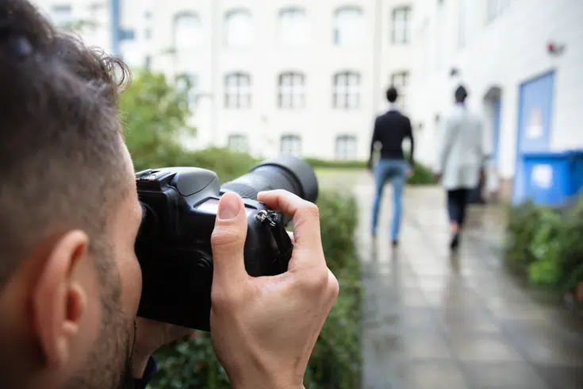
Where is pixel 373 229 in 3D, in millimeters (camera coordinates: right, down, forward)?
(1023, 432, 6570)

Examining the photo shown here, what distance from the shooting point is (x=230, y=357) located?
92 centimetres

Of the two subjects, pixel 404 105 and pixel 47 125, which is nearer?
pixel 47 125

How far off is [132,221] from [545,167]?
6388 mm

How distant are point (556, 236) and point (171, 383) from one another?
3.83 m

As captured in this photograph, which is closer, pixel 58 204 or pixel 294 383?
pixel 58 204

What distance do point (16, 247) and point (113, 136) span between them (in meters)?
0.23

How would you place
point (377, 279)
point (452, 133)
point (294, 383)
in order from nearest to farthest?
point (294, 383), point (377, 279), point (452, 133)

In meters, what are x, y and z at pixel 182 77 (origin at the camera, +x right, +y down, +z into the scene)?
(-1.47, -1.58, 7.07)

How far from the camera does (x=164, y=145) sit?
17.4 ft

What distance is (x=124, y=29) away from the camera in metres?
6.57

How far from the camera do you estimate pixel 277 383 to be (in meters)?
0.93

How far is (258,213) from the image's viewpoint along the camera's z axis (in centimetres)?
102

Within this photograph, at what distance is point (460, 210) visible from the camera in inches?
230

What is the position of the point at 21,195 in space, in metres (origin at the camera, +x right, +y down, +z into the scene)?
(-0.32, 0.00, 0.63)

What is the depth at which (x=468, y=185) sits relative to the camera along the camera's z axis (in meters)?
5.76

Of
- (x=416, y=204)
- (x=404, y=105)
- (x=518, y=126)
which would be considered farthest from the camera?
(x=404, y=105)

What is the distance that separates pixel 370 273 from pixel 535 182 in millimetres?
2879

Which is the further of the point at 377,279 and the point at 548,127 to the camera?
the point at 548,127

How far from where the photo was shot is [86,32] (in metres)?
5.57

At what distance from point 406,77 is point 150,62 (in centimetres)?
1688

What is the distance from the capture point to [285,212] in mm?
1100

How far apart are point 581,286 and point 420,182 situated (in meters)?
12.2
